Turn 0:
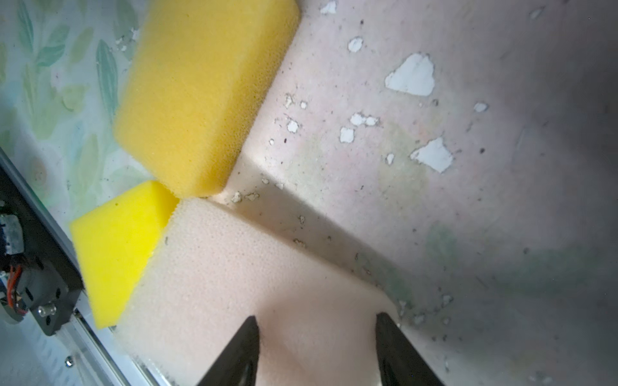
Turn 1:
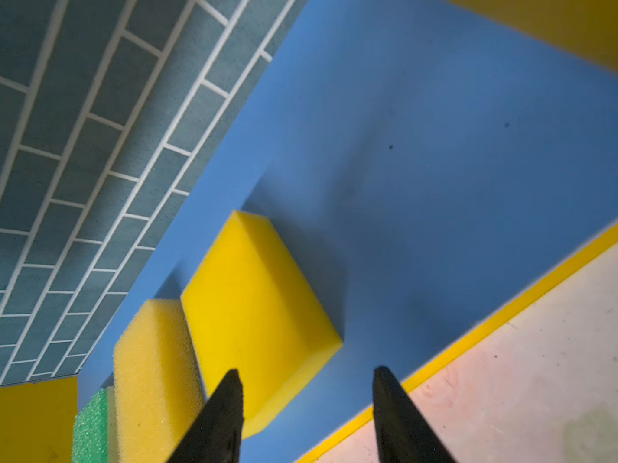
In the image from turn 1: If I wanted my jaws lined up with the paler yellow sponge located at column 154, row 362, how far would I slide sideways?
About 9.4 cm left.
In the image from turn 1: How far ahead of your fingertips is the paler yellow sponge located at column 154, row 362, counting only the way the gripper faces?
6.8 cm more.
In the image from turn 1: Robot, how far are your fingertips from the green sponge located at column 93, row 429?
About 27.1 cm.
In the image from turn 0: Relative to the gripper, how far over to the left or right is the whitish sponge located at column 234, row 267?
Around 3.6 cm left.
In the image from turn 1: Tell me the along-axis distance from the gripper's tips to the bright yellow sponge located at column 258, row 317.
About 3.6 cm along the axis.
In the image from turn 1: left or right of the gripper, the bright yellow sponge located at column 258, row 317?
I'm going with left.
